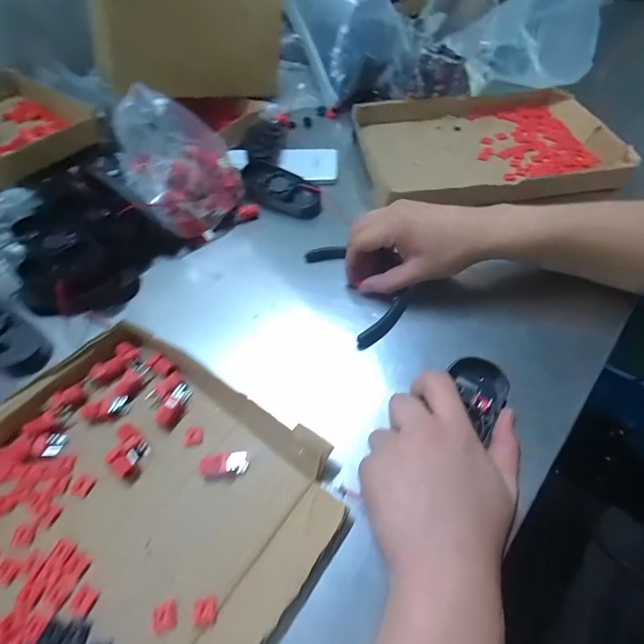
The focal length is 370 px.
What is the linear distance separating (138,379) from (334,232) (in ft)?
0.905

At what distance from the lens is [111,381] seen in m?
0.326

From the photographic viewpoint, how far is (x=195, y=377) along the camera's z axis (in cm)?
30.9

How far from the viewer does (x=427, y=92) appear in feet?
1.994

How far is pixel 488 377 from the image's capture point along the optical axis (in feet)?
0.961

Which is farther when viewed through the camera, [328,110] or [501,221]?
[328,110]

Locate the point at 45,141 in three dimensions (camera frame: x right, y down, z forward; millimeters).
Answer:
(-302, -197, 404)

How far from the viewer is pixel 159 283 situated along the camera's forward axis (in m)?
0.461

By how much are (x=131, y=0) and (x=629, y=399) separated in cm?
130.6

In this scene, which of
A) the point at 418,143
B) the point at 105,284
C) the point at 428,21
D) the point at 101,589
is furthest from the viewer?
the point at 428,21

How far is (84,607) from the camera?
0.231 meters

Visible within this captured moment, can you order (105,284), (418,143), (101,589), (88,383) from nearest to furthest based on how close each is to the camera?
(101,589)
(88,383)
(105,284)
(418,143)

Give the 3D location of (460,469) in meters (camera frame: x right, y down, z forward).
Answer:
(0.081, 0.086, 0.217)

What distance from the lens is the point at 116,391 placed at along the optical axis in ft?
1.027

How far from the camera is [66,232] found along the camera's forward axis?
0.381 m

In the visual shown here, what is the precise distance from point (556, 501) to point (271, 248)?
533 millimetres

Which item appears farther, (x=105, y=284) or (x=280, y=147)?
(x=280, y=147)

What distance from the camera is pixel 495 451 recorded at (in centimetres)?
25.2

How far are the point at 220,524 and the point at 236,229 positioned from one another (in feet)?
1.080

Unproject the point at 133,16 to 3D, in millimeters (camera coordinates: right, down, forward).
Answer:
(-291, -472, 573)

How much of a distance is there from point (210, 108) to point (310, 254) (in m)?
0.334

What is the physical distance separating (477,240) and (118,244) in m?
0.361

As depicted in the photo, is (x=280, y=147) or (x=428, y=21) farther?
(x=428, y=21)
